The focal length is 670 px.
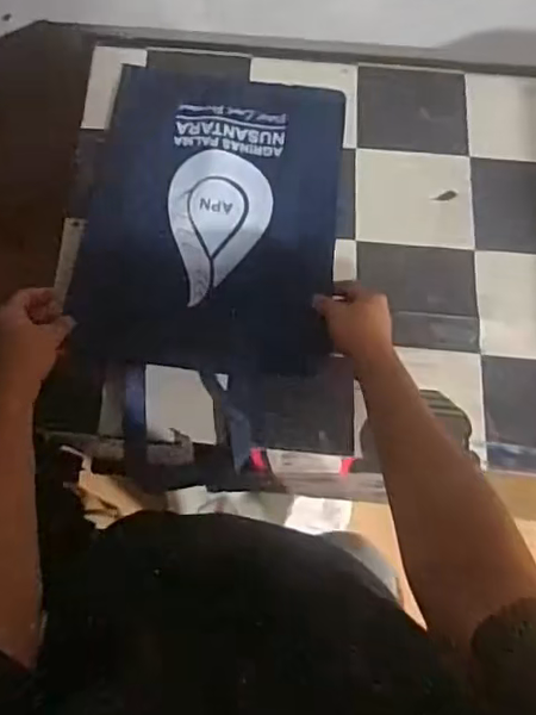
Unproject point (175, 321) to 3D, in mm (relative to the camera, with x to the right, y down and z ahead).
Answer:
(-107, -44, 761)

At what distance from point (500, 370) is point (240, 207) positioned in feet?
1.163

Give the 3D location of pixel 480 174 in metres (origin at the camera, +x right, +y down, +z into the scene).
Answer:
(0.268, -0.235, 0.855)

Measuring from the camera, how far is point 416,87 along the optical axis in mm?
884

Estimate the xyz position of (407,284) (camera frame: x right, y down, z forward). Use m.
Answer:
(0.161, -0.089, 0.794)

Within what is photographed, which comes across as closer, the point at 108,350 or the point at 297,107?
the point at 108,350

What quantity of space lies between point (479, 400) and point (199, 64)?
1.790 ft

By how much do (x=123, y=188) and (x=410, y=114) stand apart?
39.4 centimetres

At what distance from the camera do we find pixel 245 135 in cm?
82.7

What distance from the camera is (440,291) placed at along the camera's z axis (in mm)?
802

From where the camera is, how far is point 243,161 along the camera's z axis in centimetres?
81.7

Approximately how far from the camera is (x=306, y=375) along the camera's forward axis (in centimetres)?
75.6

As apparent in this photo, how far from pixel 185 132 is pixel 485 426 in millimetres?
498

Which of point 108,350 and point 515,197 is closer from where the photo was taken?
point 108,350

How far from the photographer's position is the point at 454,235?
2.698 feet

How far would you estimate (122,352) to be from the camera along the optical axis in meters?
0.750

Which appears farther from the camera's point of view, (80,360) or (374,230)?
(374,230)

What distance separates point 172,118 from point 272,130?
5.12 inches

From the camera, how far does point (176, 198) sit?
792 millimetres

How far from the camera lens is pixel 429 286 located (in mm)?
799

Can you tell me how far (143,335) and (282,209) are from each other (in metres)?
0.231
